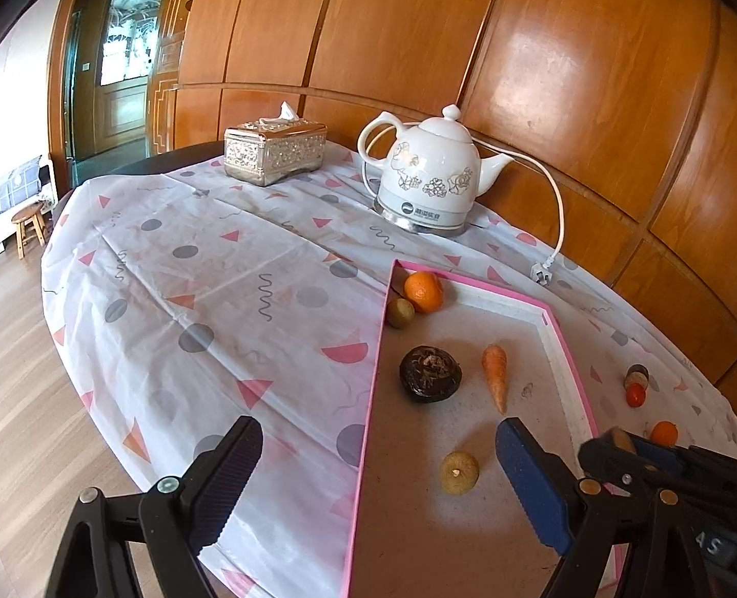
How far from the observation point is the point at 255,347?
0.754ft

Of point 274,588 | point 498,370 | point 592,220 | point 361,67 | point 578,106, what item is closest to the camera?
point 274,588

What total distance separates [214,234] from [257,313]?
0.524 feet

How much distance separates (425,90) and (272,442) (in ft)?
1.989

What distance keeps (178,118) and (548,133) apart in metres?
1.263

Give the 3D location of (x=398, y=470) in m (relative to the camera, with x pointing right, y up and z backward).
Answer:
(0.018, -0.106, -0.174)

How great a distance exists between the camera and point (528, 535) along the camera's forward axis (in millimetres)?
144

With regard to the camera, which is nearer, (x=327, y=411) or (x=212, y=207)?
(x=327, y=411)

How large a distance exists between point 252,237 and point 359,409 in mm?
252

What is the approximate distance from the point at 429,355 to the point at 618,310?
0.433 metres

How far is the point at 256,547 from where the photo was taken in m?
0.126

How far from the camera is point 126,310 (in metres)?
0.225

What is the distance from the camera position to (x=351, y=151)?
0.641 m

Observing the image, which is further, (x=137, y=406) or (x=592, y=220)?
(x=592, y=220)

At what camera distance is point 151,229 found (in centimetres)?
33.6

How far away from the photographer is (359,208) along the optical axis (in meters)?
0.477

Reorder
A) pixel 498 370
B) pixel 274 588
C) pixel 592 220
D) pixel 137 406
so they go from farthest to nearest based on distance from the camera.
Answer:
pixel 592 220 > pixel 498 370 > pixel 137 406 > pixel 274 588

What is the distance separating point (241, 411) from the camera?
0.185 metres

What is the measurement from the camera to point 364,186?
0.544m

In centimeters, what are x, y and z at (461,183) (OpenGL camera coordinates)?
(12.7, 16.4, -40.8)

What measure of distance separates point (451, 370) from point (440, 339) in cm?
6.4

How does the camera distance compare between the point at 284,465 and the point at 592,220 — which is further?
the point at 592,220

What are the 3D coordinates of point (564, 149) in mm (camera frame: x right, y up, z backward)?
(319, 260, -408)
